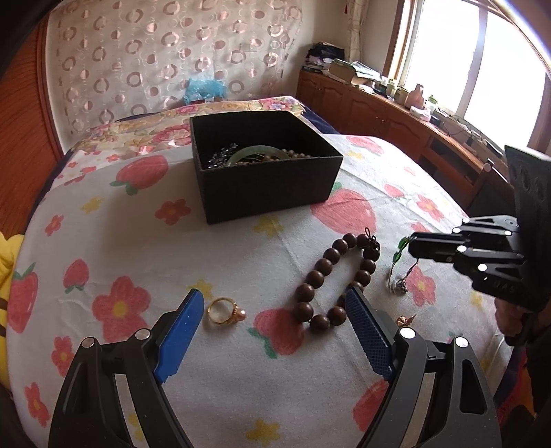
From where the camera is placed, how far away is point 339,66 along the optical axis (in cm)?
131.0

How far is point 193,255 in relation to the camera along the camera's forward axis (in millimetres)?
158

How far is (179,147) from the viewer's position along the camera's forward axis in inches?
10.39

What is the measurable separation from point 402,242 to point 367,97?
1572 millimetres

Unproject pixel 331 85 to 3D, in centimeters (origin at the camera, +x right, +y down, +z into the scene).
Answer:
(49.1, -130.7, 148.0)

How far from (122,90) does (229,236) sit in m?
2.02

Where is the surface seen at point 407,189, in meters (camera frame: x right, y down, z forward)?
(0.202, -0.069, 0.273)

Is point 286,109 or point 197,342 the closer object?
point 197,342

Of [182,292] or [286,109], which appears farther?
[286,109]

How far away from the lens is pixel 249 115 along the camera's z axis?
23.1 cm

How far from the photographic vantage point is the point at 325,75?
1.51 metres

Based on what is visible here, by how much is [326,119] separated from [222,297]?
6.427 feet

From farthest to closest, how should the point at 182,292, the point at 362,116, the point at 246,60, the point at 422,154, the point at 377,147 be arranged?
1. the point at 246,60
2. the point at 362,116
3. the point at 422,154
4. the point at 377,147
5. the point at 182,292

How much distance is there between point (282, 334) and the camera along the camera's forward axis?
0.424ft

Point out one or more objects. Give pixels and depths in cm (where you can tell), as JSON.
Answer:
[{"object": "jade bangle", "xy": [254, 150]}, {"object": "fruit-print cloth", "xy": [206, 262], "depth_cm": 15.7}, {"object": "black box", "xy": [264, 193], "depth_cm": 17.7}]

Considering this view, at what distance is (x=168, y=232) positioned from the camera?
0.556 feet

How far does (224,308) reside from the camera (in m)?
0.14

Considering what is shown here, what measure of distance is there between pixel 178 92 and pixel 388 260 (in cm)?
206.7
